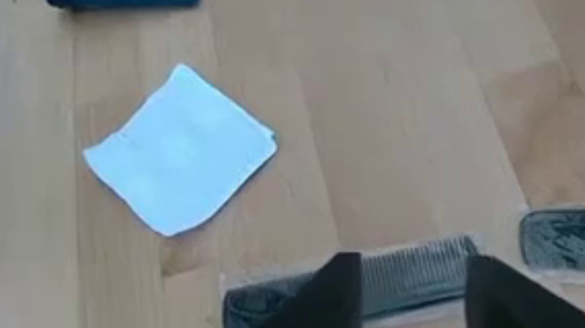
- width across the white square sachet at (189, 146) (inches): 3.2
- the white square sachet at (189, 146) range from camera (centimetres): 37.8
